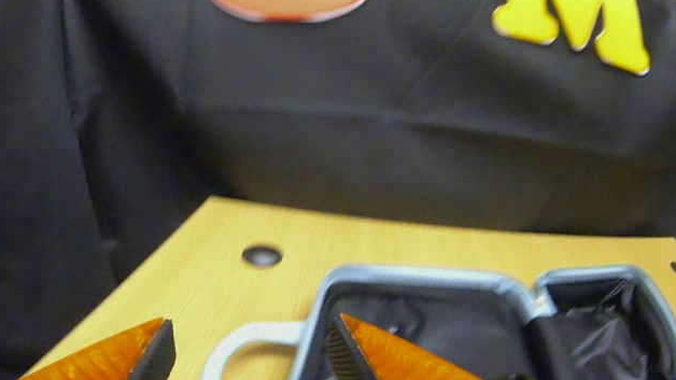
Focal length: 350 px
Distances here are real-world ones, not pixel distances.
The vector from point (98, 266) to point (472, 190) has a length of 627 mm.
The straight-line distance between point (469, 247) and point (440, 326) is 222 mm.
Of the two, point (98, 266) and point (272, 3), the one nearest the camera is point (272, 3).
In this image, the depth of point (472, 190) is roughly 486 mm.
